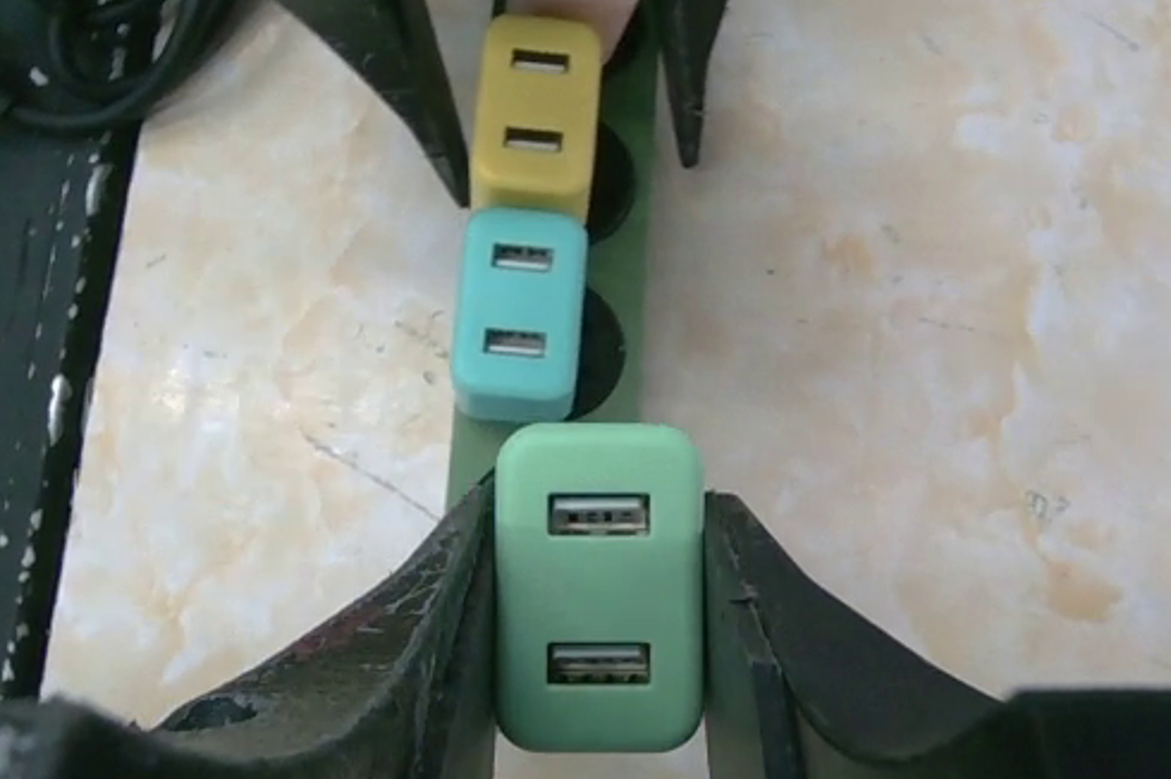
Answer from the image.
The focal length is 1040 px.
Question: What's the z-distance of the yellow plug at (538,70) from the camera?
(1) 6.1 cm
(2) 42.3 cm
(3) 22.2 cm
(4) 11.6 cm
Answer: 3

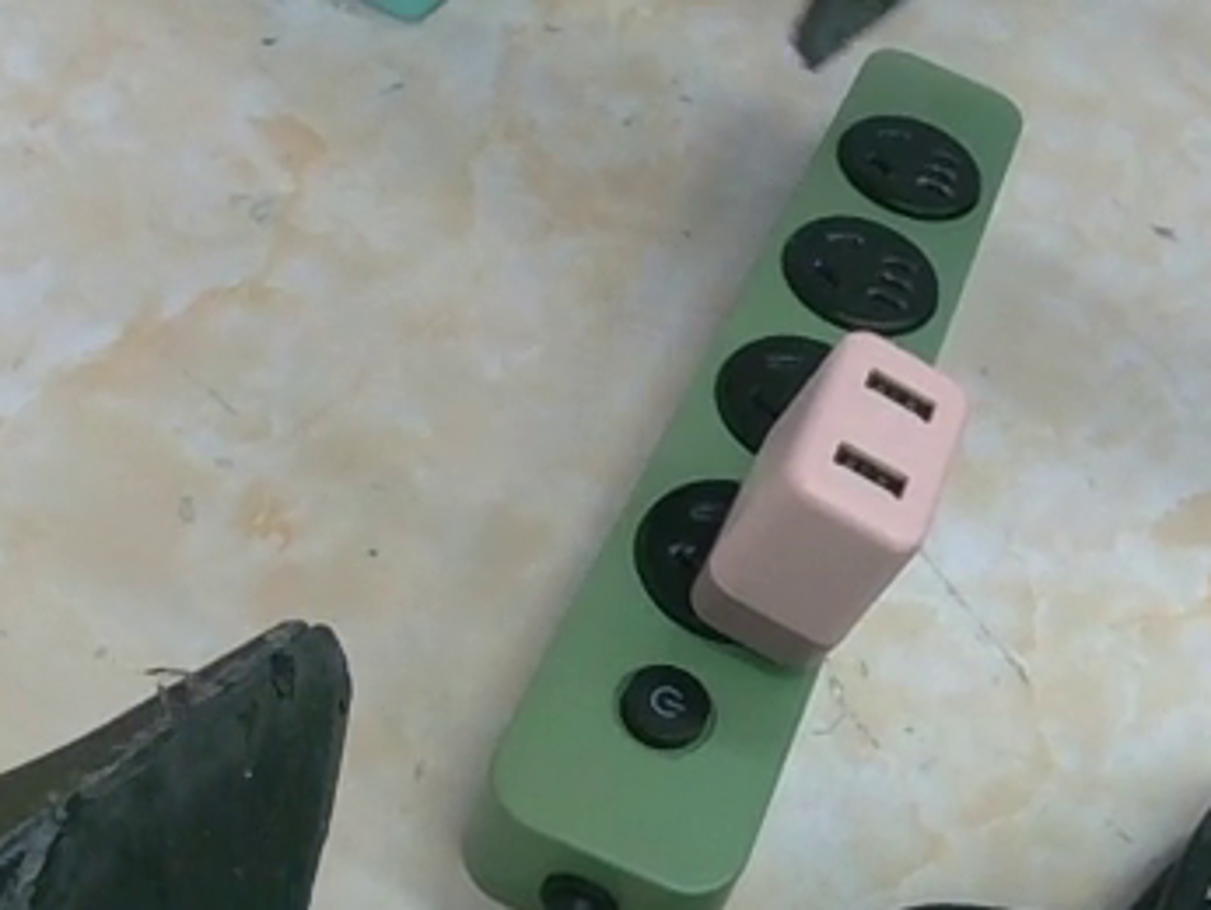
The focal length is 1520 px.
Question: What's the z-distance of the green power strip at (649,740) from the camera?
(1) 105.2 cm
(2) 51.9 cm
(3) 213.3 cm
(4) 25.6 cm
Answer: 4

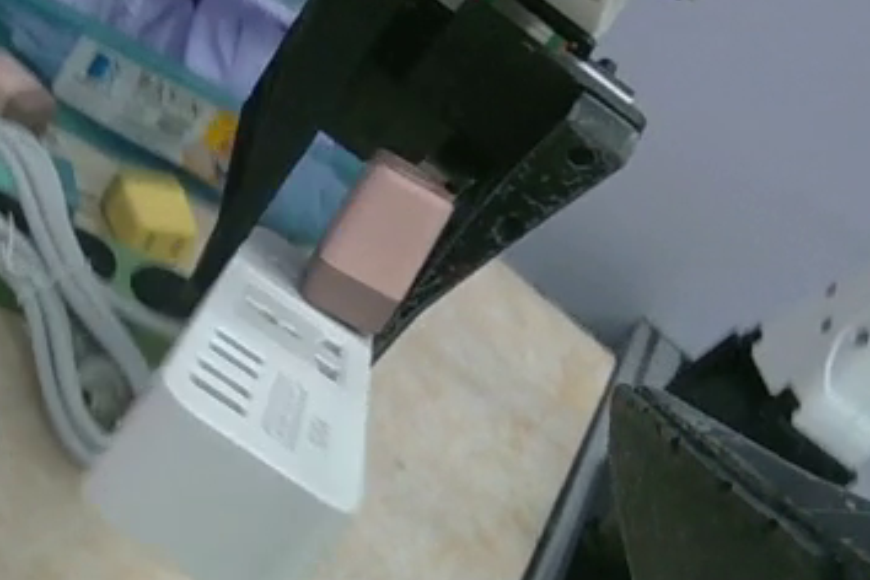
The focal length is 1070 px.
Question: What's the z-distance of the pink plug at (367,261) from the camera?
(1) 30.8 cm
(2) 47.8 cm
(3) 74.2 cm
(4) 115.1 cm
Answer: 1

